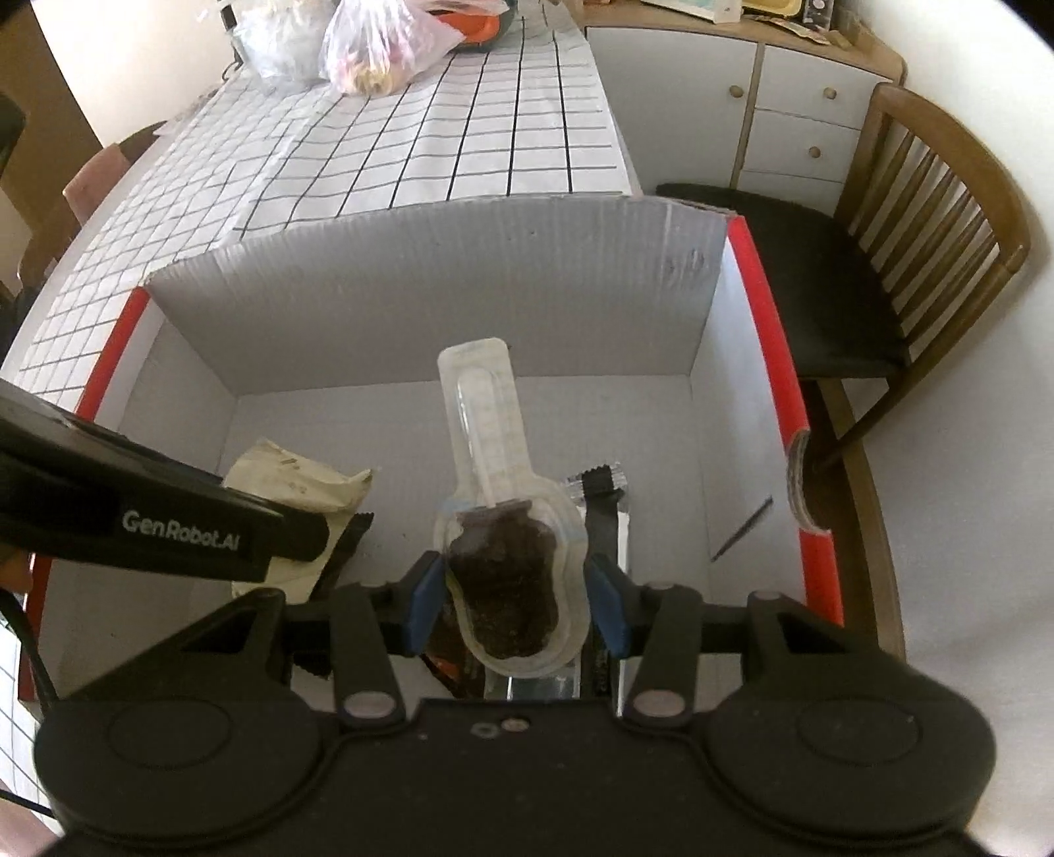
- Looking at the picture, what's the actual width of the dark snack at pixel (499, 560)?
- 2.7 centimeters
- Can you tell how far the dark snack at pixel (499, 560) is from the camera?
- 13.8 centimeters
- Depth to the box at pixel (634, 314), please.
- 20.8 centimeters
